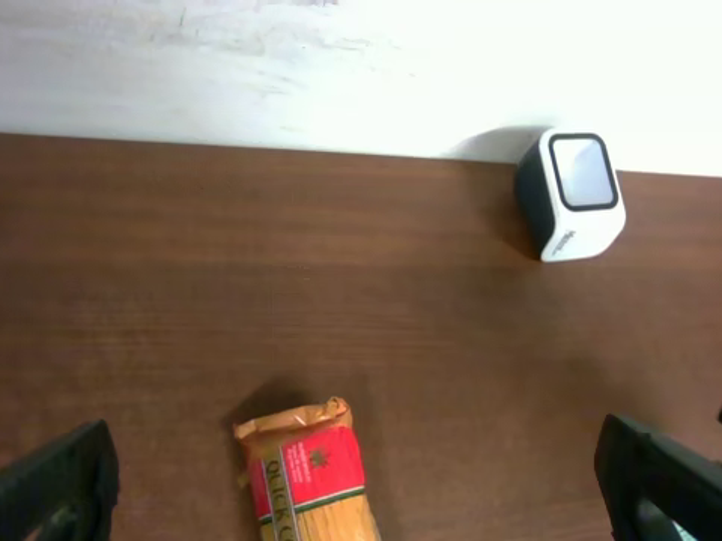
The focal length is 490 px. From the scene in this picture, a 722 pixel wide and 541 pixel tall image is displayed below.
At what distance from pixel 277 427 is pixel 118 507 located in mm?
123

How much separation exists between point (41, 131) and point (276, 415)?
1.256 ft

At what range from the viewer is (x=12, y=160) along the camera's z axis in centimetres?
46.8

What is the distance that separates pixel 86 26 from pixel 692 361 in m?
0.66

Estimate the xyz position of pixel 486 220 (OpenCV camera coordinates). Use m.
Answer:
(0.141, -0.057, 0.551)

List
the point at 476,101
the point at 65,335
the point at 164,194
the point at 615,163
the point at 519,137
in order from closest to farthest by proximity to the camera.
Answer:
the point at 65,335
the point at 164,194
the point at 476,101
the point at 519,137
the point at 615,163

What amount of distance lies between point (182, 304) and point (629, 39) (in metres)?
0.49

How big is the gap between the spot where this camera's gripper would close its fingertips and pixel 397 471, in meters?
0.33

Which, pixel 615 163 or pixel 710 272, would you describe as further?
pixel 615 163

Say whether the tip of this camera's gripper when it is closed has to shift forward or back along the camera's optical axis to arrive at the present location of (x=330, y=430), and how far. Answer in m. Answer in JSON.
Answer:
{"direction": "forward", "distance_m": 0.261}

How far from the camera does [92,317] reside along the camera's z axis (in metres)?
0.41

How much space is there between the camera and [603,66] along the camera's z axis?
0.50 metres

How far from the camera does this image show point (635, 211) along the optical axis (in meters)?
0.61

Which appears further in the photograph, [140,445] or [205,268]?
[205,268]

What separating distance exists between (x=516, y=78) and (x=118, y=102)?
399mm

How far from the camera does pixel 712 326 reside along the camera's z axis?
540 mm

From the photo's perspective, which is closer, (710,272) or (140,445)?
(140,445)

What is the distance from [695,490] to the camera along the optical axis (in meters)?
0.07

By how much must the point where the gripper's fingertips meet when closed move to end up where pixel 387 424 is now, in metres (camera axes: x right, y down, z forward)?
(0.023, 0.096, 0.317)

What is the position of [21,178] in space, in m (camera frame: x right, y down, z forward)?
(-0.322, -0.088, 0.459)

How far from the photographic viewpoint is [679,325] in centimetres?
53.2

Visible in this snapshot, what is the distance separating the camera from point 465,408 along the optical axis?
1.421 ft

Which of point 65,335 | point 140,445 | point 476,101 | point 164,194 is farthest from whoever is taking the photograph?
point 476,101

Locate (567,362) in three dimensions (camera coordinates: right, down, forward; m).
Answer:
(0.203, 0.091, 0.478)

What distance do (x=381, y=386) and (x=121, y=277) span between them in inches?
9.82

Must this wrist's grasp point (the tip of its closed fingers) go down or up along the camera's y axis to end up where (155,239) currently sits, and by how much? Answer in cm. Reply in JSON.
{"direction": "up", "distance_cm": 6.3}

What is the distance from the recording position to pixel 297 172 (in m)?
0.53
